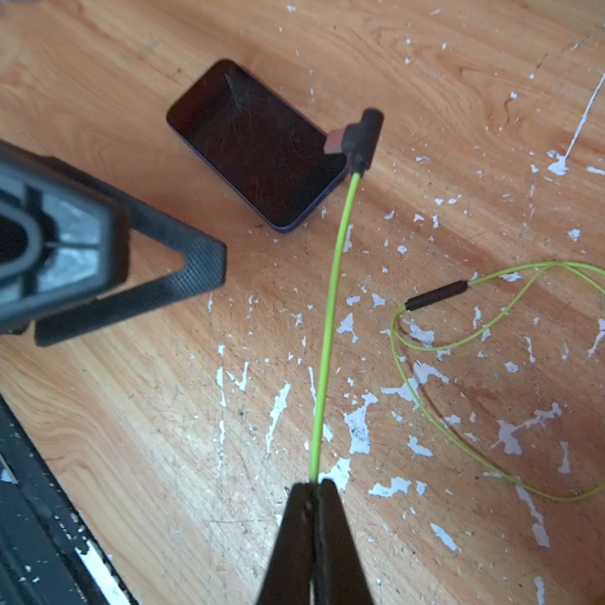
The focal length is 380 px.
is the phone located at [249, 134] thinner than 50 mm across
No.
